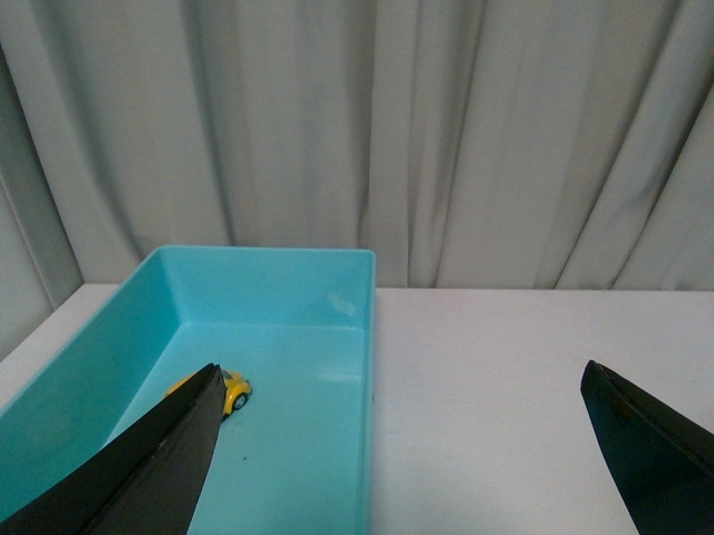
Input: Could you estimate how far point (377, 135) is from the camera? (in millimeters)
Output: Approximately 430 mm
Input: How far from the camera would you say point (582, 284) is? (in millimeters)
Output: Approximately 553 mm
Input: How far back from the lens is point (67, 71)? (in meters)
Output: Approximately 0.422 m
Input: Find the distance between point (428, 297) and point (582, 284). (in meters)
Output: Approximately 0.191 m
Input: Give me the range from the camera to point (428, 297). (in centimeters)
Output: Approximately 57.5 cm
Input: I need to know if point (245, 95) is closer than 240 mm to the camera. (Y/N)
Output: N
